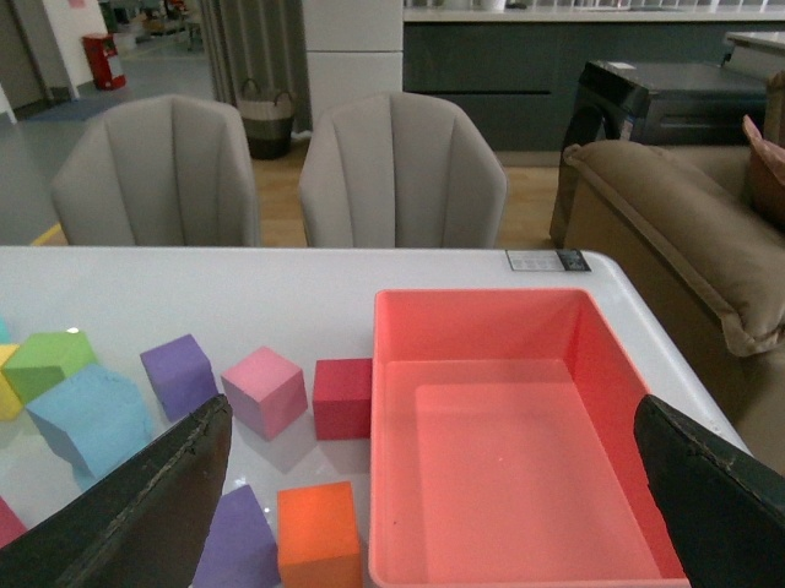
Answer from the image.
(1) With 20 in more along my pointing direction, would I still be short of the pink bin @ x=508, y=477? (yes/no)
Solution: No
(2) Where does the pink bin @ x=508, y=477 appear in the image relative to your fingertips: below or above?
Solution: The pink bin @ x=508, y=477 appears below the fingertips in the image.
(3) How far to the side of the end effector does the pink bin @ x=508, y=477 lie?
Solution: The sideways correction needed to align the end effector with the pink bin @ x=508, y=477 is 108 mm to the right.
